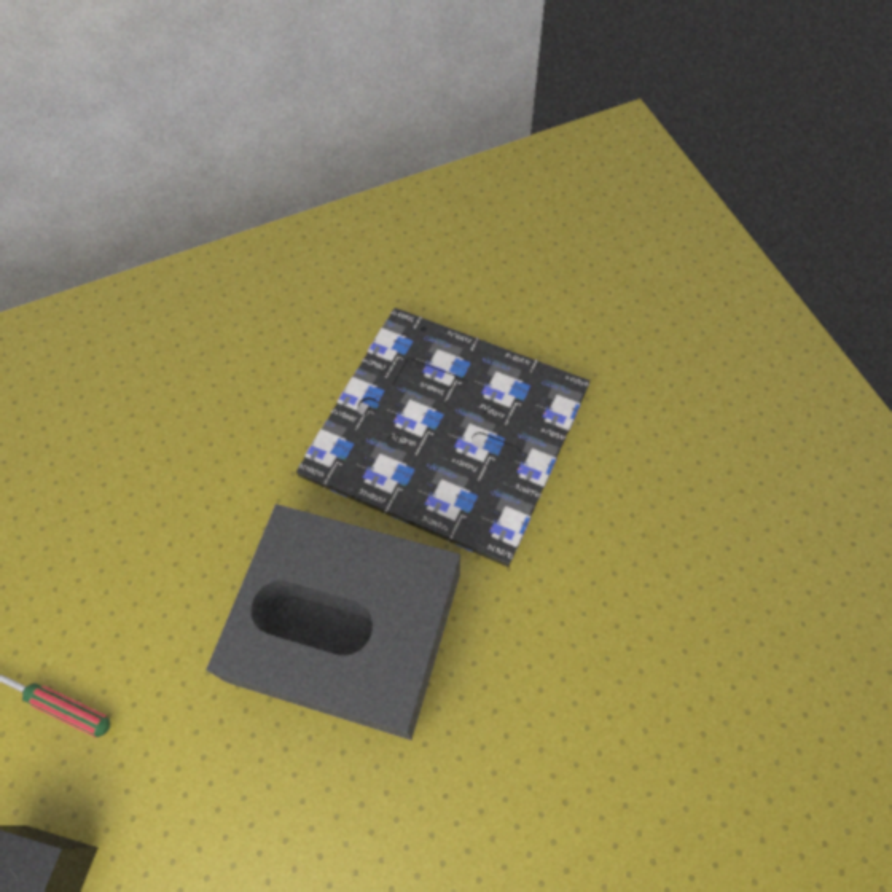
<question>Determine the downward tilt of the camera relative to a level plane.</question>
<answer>Roughly 64 degrees</answer>
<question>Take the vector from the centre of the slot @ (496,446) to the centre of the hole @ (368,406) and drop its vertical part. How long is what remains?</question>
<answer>Roughly 11 cm</answer>
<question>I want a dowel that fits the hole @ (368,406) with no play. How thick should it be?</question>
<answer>Roughly 2 cm</answer>
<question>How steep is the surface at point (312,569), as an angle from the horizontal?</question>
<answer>Roughly 0 degrees</answer>
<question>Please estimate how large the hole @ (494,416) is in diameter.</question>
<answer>Roughly 2 cm</answer>
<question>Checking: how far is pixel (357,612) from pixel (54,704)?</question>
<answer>Roughly 21 cm</answer>
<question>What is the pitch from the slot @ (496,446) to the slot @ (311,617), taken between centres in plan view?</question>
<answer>Roughly 20 cm</answer>
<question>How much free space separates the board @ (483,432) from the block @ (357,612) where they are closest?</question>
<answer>Roughly 2 cm</answer>
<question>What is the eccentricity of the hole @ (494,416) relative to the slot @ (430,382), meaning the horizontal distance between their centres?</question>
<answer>Roughly 6 cm</answer>
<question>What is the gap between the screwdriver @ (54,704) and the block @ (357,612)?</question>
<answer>Roughly 8 cm</answer>
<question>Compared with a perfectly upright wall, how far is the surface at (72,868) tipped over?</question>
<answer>Roughly 0 degrees</answer>
